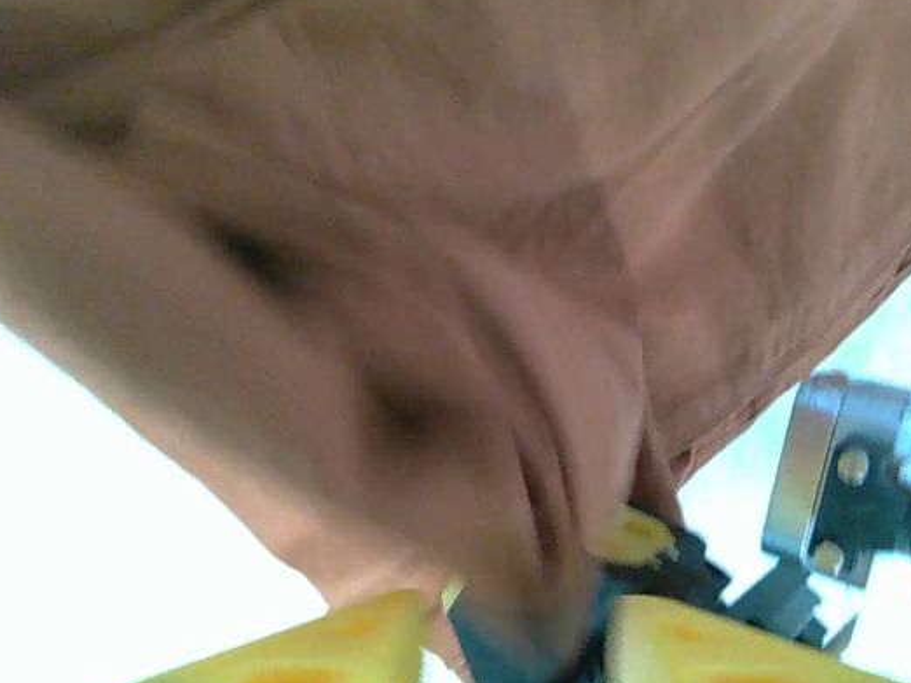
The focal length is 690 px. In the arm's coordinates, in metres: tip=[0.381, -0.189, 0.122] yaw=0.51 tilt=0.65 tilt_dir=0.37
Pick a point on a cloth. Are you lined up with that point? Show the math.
Cloth: at (438, 247)
Spot straight below the gripper: (363, 446)
Gap right in the picture ≈ 0.031 m
Gap up in the picture ≈ 0.026 m
Picture right, in the arm's axes = (cos(yaw), sin(yaw)) = (cos(0.51), sin(0.51)) = (0.873, 0.488)
Picture up, in the arm's axes = (-sin(yaw), cos(yaw)) = (-0.488, 0.873)
Move = gap right × picture right + gap up × picture up = 0.031 × (0.873, 0.488) + 0.026 × (-0.488, 0.873) = (0.014, 0.038) m
Target = tip + move = (0.381, -0.189) + (0.014, 0.038) = (0.395, -0.151) m
Distance to move = √(0.014² + 0.038²) = 0.040 m
Lined up (within 0.02 m)? 0.040 ≥ 0.02, so no
